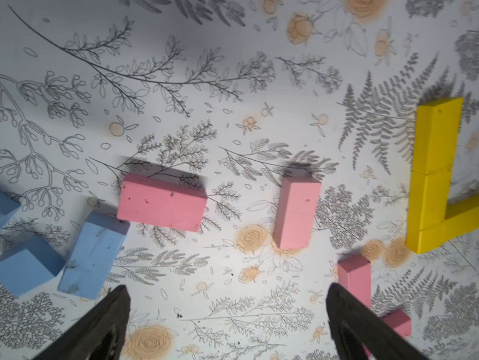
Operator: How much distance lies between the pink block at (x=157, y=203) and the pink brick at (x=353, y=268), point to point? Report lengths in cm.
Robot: 20.5 centimeters
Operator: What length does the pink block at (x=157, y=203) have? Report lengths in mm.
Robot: 59 millimeters
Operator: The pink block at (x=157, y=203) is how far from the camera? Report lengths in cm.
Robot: 14.6 centimeters
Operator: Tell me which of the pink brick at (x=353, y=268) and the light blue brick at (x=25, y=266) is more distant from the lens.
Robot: the pink brick
